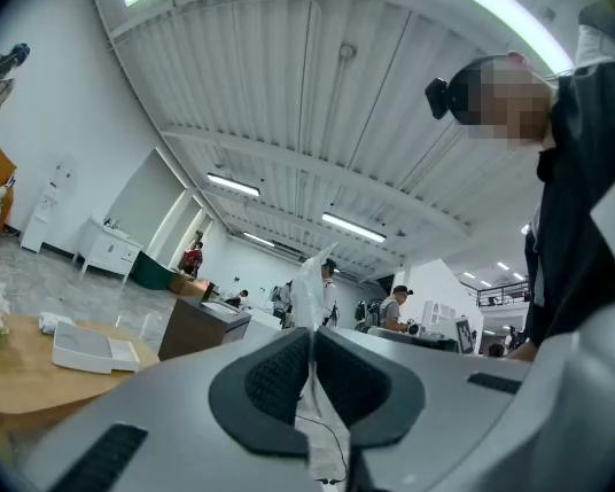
How far is the spot at pixel (449, 229) from me, looking through this camera in meters? Roughly is fine. Use a full sentence.
The distance between the lens and the spot at pixel (449, 229) is 2.1 metres.
What's the front-to-back distance from the spot at pixel (209, 151) to the spot at pixel (350, 295), relative to the camera in meters? Roughly is fine. Use a full sentence.
The difference in camera distance, the spot at pixel (350, 295) minus the spot at pixel (209, 151), is 2.2 metres.
What's the depth to the spot at pixel (387, 172) in meters? Roughly is fine. Use a full sentence.
Relative to the camera, the spot at pixel (387, 172) sits at a depth of 2.0 metres.
How much depth separates the spot at pixel (193, 157) from the spot at pixel (218, 198) in meters? Roughly is fine. Use a full sentence.
The front-to-back separation from the spot at pixel (193, 157) back to the spot at pixel (218, 198) is 1.4 metres.
Report the depth value at the spot at pixel (156, 283). [meters] Roughly is fine. Answer in a sentence.
The camera's distance to the spot at pixel (156, 283) comes out to 3.0 metres.
Roughly how far is the spot at pixel (387, 172) from the spot at pixel (156, 283) in the actual scene in meters? Roughly is fine. Use a full sentence.
The spot at pixel (387, 172) and the spot at pixel (156, 283) sit about 4.7 metres from each other.
Please determine how far apart the spot at pixel (218, 198) and the spot at pixel (350, 295) are. [meters] Roughly is fine. Use a full sentence.
distance from the spot at pixel (218, 198) to the spot at pixel (350, 295) is roughly 4.7 metres
